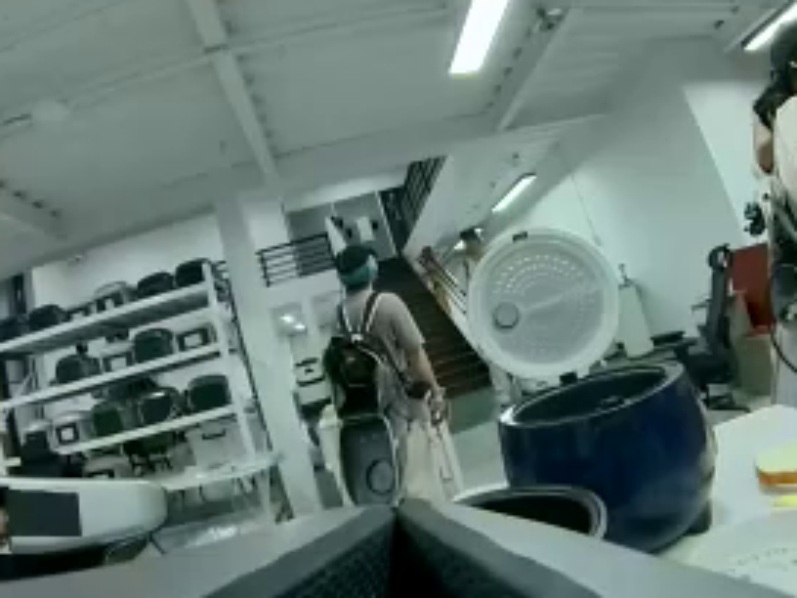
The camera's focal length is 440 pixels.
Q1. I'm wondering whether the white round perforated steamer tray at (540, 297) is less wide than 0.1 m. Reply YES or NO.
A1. NO

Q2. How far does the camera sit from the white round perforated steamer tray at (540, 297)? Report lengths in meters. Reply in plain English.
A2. The depth of the white round perforated steamer tray at (540, 297) is 0.764 m.

